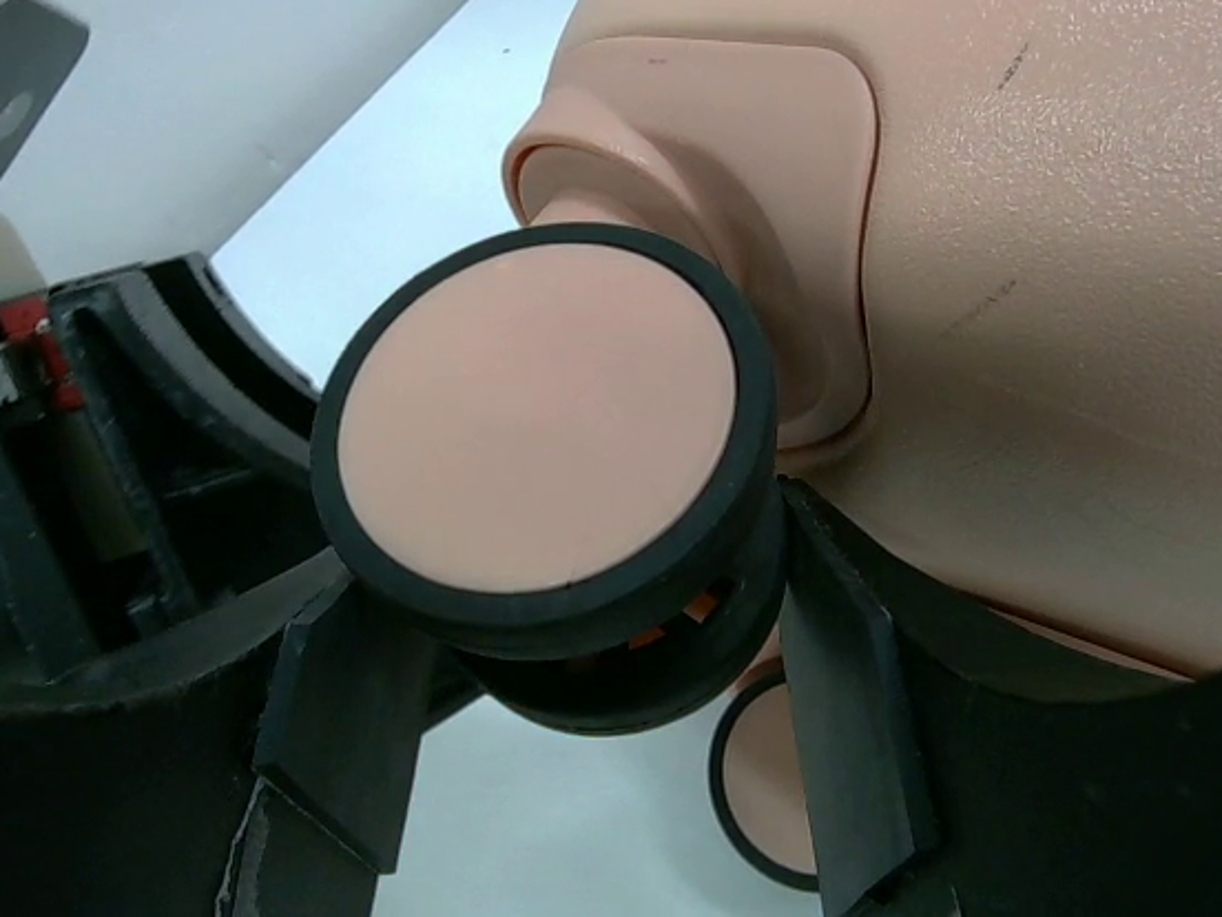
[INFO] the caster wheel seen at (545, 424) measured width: 5.1 cm.
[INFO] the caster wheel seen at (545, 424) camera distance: 9.8 cm.
